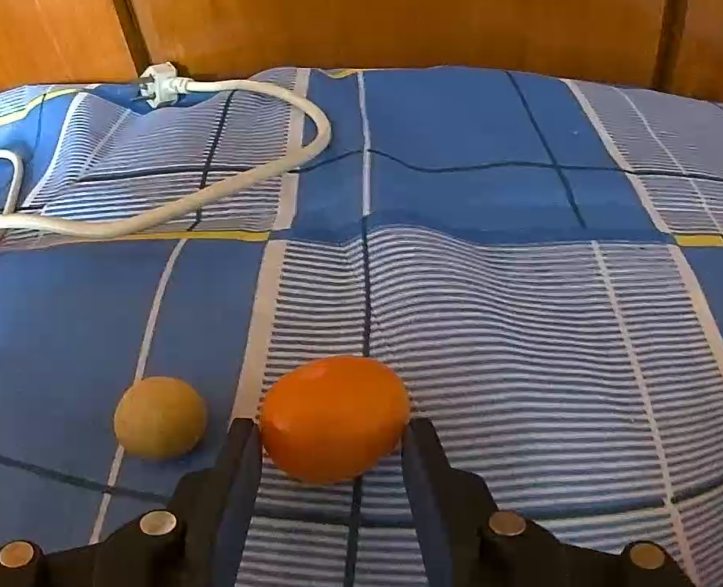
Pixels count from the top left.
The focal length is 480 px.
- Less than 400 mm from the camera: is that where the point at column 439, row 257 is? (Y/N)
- Y
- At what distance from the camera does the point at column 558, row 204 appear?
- 196 mm
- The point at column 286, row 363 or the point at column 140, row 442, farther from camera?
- the point at column 286, row 363
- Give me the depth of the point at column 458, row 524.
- 80 mm
